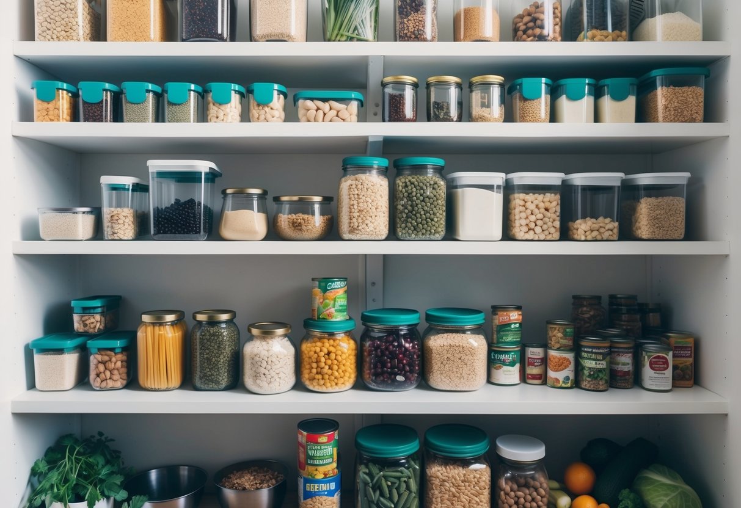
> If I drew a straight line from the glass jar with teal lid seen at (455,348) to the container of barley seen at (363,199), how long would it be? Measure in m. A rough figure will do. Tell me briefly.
Close to 0.4 m.
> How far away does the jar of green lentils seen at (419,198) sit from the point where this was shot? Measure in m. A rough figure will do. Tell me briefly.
It's 1.4 m away.
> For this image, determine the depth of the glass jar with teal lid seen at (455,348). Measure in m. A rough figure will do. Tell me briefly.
I'd say 1.4 m.
